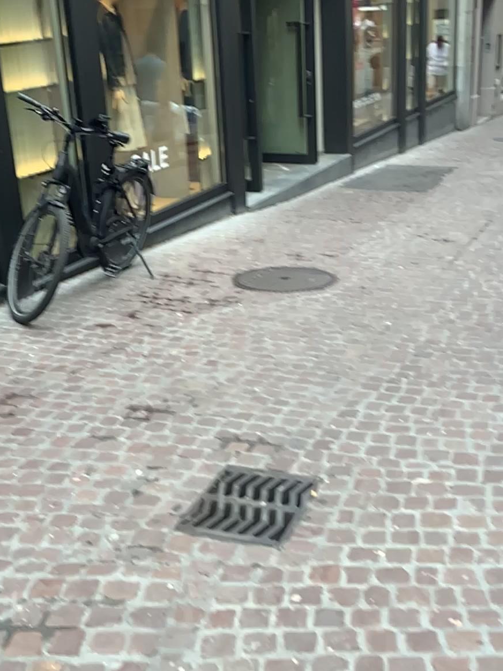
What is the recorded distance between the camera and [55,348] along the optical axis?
4865mm

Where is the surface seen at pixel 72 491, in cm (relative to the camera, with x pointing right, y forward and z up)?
(-65, 337, -57)

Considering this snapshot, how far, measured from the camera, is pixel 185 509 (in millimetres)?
3241

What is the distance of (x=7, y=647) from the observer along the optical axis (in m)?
2.52

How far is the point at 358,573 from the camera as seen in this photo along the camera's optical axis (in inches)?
110

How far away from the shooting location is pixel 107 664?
244 centimetres

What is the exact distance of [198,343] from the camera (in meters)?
4.84

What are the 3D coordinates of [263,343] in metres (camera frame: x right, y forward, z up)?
(0.06, 4.82, -0.05)

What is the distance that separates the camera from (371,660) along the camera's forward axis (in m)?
2.40

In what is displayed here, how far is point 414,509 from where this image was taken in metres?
3.15

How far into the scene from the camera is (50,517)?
319cm

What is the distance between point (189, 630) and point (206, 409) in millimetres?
1573

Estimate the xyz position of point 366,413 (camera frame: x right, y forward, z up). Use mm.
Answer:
(496, 3959, -334)
